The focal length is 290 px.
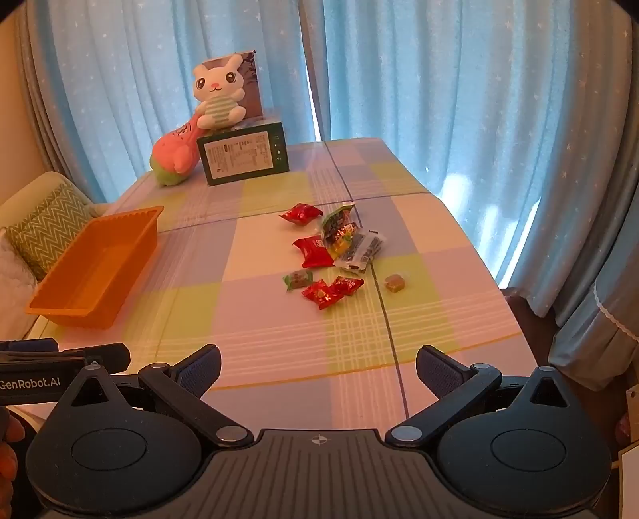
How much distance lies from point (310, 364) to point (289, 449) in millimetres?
273

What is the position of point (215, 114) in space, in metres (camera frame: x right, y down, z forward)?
(-0.241, -0.375, 0.591)

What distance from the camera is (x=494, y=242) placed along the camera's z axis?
1.023m

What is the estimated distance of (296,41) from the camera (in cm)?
66.4

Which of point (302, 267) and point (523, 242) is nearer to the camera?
point (302, 267)

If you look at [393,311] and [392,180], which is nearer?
[393,311]

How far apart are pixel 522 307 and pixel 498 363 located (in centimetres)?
126.0

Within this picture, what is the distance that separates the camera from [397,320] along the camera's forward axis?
0.350 metres

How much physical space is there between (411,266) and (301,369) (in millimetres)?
218

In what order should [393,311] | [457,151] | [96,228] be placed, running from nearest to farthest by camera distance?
[393,311] → [96,228] → [457,151]

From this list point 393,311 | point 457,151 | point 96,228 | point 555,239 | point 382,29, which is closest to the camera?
point 393,311

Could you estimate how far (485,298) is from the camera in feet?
1.176

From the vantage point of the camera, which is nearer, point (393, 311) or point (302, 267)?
point (393, 311)

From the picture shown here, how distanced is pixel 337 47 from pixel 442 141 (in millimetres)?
454

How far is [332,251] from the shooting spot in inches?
17.66

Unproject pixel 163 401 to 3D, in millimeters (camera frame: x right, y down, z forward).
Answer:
(-41, 33, 66)

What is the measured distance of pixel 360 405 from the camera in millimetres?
276

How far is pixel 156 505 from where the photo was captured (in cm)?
3.3

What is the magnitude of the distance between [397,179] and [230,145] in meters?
0.387

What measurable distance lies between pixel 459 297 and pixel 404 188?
0.306 meters

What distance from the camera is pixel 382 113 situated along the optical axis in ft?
2.739

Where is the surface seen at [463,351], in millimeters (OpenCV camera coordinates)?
(164, 86, 306)

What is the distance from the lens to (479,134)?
0.807 metres
